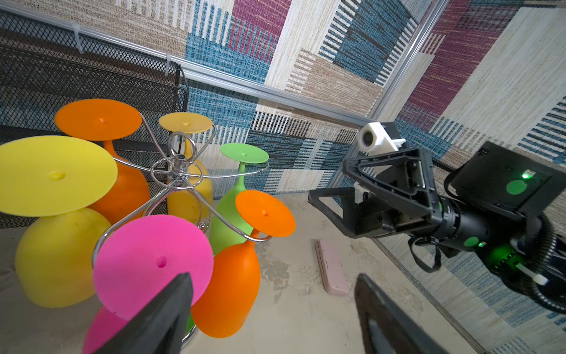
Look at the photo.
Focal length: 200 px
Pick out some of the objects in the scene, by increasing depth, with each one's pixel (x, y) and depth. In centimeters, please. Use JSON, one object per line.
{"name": "pink plastic wine glass", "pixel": [137, 262], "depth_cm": 13.5}
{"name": "orange plastic wine glass", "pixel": [105, 120], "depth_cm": 22.8}
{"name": "orange plastic wine glass", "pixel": [231, 293], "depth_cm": 23.2}
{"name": "pink rectangular case", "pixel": [335, 282], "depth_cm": 55.6}

